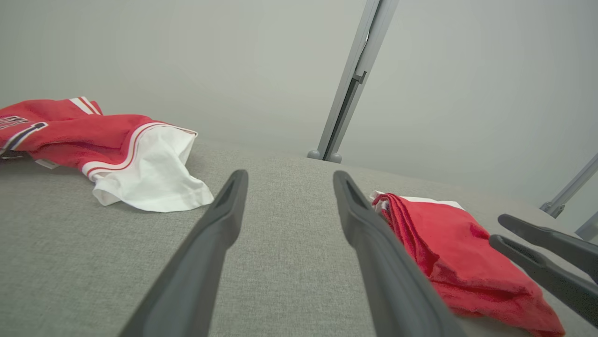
Question: How far is the garment at [448, 238] from where the picture was taken (cm)?
Answer: About 22.9 centimetres

Question: depth of the surface at [471, 233]
Give it in cm.
Answer: About 25.5 centimetres

Question: Estimate the distance from the camera to the surface at [78, 274]. Give it in cm.
Answer: About 16.8 centimetres

Question: what depth is the surface at [521, 302] at
Give it in cm.
Answer: About 18.9 centimetres

Question: Give me the direct distance from the garment at [448, 238] to the surface at [298, 269]. Give it in cm.
Answer: About 15.5 centimetres

Question: Quick one: the surface at [298, 269] or the surface at [446, 113], which is farther out from the camera?
Answer: The surface at [446, 113]

